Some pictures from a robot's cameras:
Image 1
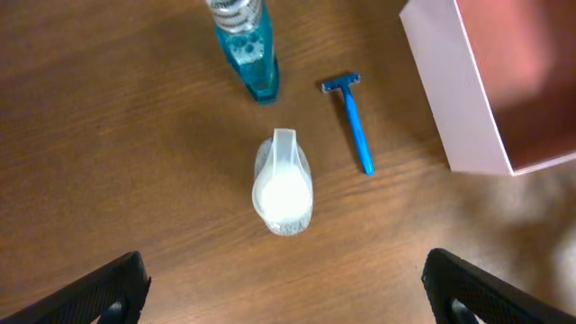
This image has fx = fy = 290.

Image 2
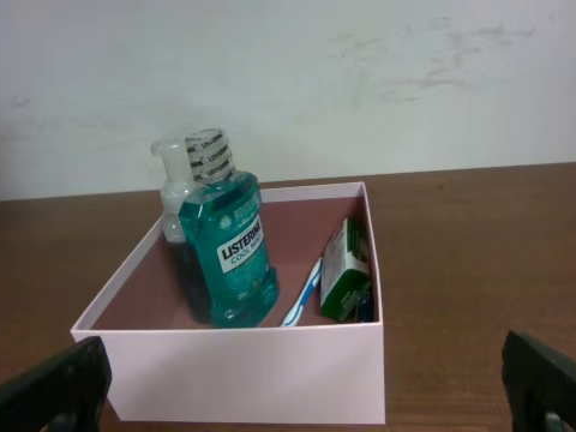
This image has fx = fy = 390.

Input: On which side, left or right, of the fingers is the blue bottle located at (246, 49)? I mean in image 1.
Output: Left.
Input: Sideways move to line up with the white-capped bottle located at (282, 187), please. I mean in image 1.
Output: 0.1 inches left.
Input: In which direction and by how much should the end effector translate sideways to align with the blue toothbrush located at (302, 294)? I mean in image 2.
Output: 0.2 inches right.
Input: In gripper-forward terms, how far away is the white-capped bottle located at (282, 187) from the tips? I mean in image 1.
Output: Approx. 2.9 inches.
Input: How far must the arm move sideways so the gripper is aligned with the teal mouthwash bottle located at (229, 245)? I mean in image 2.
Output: 2.0 inches left.
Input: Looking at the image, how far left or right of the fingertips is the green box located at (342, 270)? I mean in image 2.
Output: 1.5 inches right.
